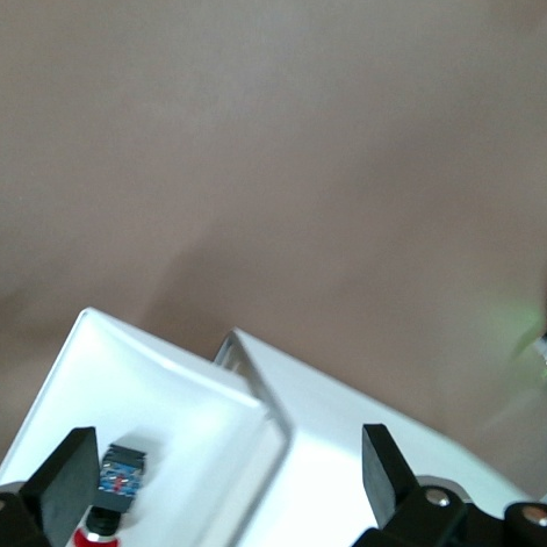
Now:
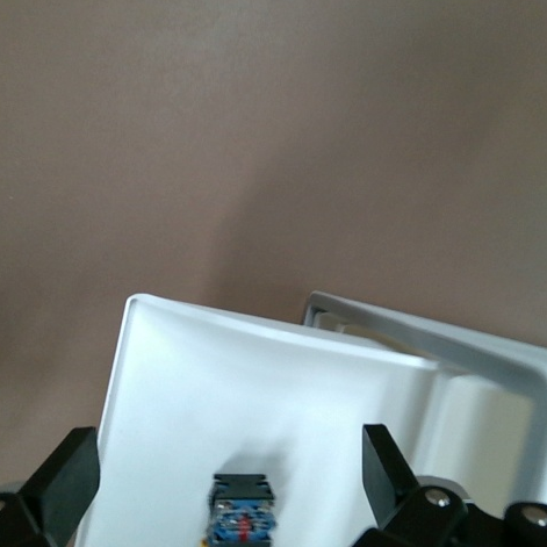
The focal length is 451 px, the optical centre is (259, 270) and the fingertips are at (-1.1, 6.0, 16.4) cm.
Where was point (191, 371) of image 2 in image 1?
[112, 371]
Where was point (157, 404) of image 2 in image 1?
[83, 387]
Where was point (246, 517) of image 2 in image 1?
[122, 476]
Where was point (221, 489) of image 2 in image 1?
[110, 454]
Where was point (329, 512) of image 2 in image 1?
[185, 489]
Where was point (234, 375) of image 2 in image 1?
[141, 381]
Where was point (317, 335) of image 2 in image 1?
[204, 370]
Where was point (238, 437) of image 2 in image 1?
[133, 423]
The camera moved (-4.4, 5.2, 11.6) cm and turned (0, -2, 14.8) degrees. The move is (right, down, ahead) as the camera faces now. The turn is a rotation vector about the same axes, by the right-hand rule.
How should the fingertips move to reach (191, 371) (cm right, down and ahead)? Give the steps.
Match in image 1: (112, 371)
Lens distortion: small
With the camera's turn undone = (112, 371) rotated by (0, 2, -14.8) degrees = (159, 402)
Parallax in x = 159 - 191 = -32 px
Pixels from centre = 159 - 259 = -100 px
Depth = (focal length * move right - pixels from centre * move ahead) / parallax = (451 * (-4.4) - (-100) * 11.6) / (-32) = (-1984.4 - (-1160)) / (-32) = -824.4 / (-32) = 25.8 cm
Right of the camera = (x - centre x) * depth / focal length = (191 - 259) * 25.8 / 451 = -3.9 cm
Down from the camera = (y - centre y) * depth / focal length = (371 - 270) * 25.8 / 451 = 5.8 cm
Offset = (right, down, depth) - fingertips = (-3.9, 5.8, 25.8) - (-1.1, 6.0, 16.4) = (-2.8, -0.2, 9.4) cm
Would the fingertips close on that exact spot? no
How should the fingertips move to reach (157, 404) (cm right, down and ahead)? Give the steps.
Match in image 1: (83, 387)
Lens distortion: small
With the camera's turn undone = (83, 387) rotated by (0, 2, -14.8) degrees = (136, 424)
Parallax in x = 136 - 157 = -21 px
Pixels from centre = 136 - 259 = -123 px
Depth = (focal length * move right - pixels from centre * move ahead) / parallax = (451 * (-4.4) - (-123) * 11.6) / (-21) = (-1984.4 - (-1426.8)) / (-21) = -557.6 / (-21) = 26.6 cm
Right of the camera = (x - centre x) * depth / focal length = (157 - 259) * 26.6 / 451 = -6.0 cm
Down from the camera = (y - centre y) * depth / focal length = (404 - 270) * 26.6 / 451 = 7.9 cm
Offset = (right, down, depth) - fingertips = (-6.0, 7.9, 26.6) - (-1.1, 6.0, 16.4) = (-4.9, 1.9, 10.2) cm
Would the fingertips close on that exact spot? no
